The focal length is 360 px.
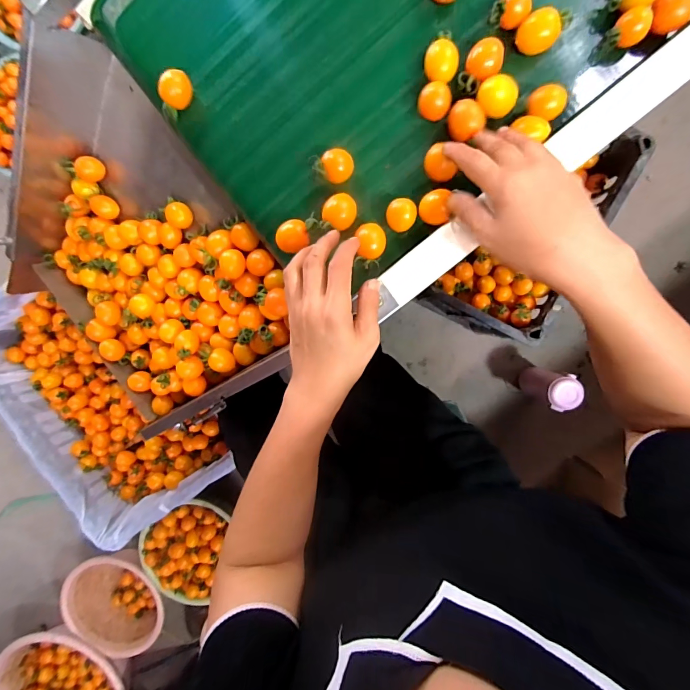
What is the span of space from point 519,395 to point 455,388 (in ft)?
0.492

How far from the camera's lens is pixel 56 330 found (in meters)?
0.678

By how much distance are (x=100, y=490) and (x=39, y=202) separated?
527 mm

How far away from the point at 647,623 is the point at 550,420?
738mm

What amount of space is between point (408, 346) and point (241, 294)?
0.509 meters

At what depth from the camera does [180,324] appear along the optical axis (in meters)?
0.469

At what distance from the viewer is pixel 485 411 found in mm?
863

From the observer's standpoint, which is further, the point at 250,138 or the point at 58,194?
the point at 58,194

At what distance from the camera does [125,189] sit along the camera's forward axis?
1.600 feet

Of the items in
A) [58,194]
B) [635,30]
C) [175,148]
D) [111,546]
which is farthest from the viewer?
[111,546]

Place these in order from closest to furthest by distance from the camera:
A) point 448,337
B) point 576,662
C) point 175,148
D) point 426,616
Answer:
point 576,662 → point 426,616 → point 175,148 → point 448,337

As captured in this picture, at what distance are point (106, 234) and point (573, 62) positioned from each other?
56.1 cm

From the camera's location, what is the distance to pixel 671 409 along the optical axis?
0.940ft

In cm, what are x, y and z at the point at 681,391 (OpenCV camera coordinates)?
(25.9, 3.6, 27.4)

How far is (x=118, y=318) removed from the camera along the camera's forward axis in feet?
1.691

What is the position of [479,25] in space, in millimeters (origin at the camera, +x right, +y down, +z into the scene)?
(126, -300, 334)

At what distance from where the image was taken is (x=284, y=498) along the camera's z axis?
12.98 inches

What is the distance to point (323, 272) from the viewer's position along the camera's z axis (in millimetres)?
300

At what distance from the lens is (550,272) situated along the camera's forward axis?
260 millimetres

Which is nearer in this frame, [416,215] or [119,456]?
[416,215]

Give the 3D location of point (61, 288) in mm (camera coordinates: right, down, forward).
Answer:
(-424, -84, 532)

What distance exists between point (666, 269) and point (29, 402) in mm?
1363

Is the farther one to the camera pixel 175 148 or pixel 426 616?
pixel 175 148
